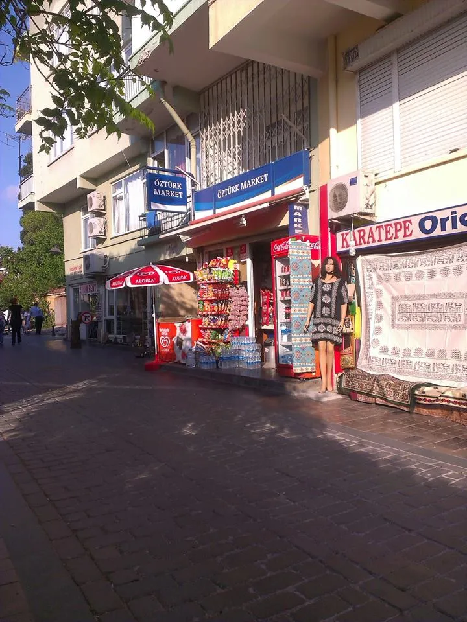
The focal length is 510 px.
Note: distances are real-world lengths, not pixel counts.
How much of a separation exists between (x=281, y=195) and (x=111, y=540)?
751cm

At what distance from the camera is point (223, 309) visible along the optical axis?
12.0 m

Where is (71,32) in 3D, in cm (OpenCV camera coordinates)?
(-130, -224, 410)

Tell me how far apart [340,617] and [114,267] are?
17057mm

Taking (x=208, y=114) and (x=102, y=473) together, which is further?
(x=208, y=114)

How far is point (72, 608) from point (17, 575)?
53 centimetres

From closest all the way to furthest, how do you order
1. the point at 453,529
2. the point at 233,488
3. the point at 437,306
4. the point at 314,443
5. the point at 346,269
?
the point at 453,529 → the point at 233,488 → the point at 314,443 → the point at 437,306 → the point at 346,269

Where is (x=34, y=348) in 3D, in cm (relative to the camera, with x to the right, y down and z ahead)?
(-747, 140, 1919)

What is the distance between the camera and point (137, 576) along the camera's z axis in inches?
114

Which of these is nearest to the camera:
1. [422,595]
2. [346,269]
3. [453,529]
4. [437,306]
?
[422,595]

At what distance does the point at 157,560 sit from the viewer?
10.1 feet

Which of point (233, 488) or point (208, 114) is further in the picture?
point (208, 114)

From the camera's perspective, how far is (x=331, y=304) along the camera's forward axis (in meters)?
7.86

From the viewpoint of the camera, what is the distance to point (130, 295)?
18.7m

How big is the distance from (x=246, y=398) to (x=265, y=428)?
6.66 ft

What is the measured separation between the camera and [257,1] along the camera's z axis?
7.74 m

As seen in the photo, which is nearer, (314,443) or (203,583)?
(203,583)

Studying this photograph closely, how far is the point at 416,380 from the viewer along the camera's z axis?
22.2ft

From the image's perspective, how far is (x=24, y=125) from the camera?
2325 cm

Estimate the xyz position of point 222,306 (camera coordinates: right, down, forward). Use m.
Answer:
(-0.27, -0.10, 12.03)

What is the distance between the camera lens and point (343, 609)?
2.53 metres

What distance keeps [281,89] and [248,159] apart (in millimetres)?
1669

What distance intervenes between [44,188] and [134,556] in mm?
21063
